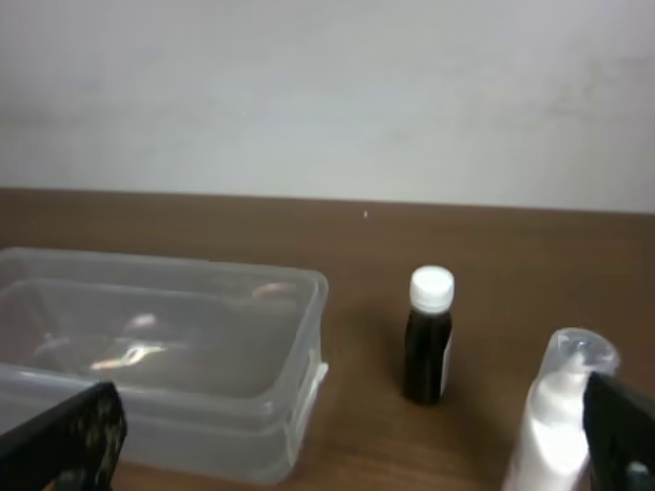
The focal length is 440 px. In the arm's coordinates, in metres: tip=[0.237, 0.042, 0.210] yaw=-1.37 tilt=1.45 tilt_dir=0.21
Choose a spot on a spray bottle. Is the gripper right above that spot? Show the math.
Spray bottle: at (561, 407)
Spot straight below the gripper: below the picture
Offset right in the picture ≈ 0.101 m
Offset up in the picture ≈ 0.076 m
Picture right, in the arm's axes = (cos(yaw), sin(yaw)) = (cos(-1.37), sin(-1.37)) = (0.199, -0.980)
Picture up, in the arm's axes = (-sin(yaw), cos(yaw)) = (0.980, 0.199)
Move = offset right · picture right + offset up · picture up = 0.101 · (0.199, -0.980) + 0.076 · (0.980, 0.199) = (0.095, -0.084) m
New position = tip + move = (0.237, 0.042) + (0.095, -0.084) = (0.332, -0.042) m
Length of the move = √(0.095² + (-0.084)²) = 0.127 m
Lined up (within 0.02 m)? 0.127 ≥ 0.02, so no
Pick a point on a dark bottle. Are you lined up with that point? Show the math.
Dark bottle: at (427, 337)
Spot straight below the gripper: below the picture
Offset right in the picture ≈ 0.057 m
Offset up in the picture ≈ 0.174 m
Picture right, in the arm's axes = (cos(yaw), sin(yaw)) = (cos(-1.37), sin(-1.37)) = (0.199, -0.980)
Picture up, in the arm's axes = (-sin(yaw), cos(yaw)) = (0.980, 0.199)
Move = offset right · picture right + offset up · picture up = 0.057 · (0.199, -0.980) + 0.174 · (0.980, 0.199) = (0.182, -0.021) m
New position = tip + move = (0.237, 0.042) + (0.182, -0.021) = (0.419, 0.021) m
Length of the move = √(0.182² + (-0.021)²) = 0.183 m
Lined up (within 0.02 m)? 0.183 ≥ 0.02, so no
